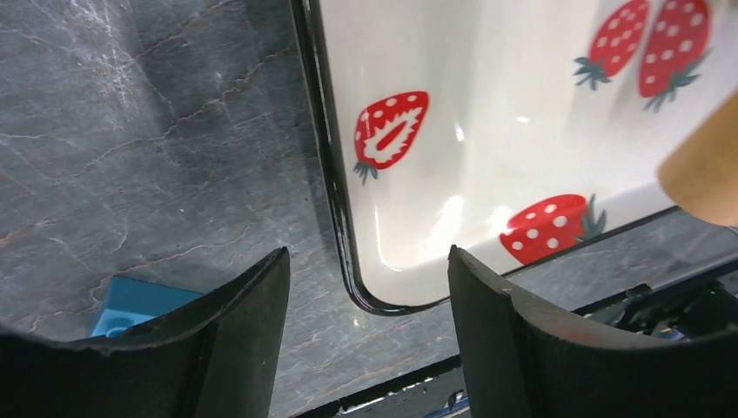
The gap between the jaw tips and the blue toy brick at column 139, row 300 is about 9.4 cm.
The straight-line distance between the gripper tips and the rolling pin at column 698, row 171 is 14.0 cm.
